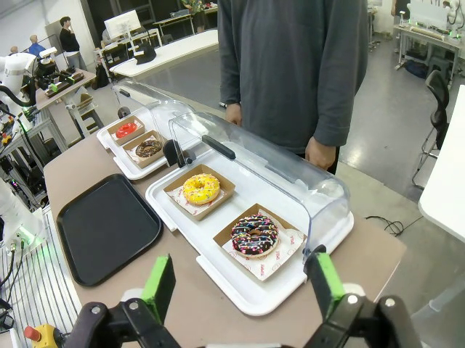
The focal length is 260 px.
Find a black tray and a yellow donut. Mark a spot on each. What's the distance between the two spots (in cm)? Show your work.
Black tray: at (107, 225), depth ≈ 64.0 cm
Yellow donut: at (200, 188), depth ≈ 62.8 cm
Difference in the image plane ≈ 27.8 cm
Depth difference = 64.0 − 62.8 = 1.2 cm
Distance = √(difference in the image plane² + depth difference²) = √(27.8² + 1.2²) = 27.8 cm
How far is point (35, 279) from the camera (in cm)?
67.9
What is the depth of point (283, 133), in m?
0.723
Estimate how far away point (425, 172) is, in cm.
168.5
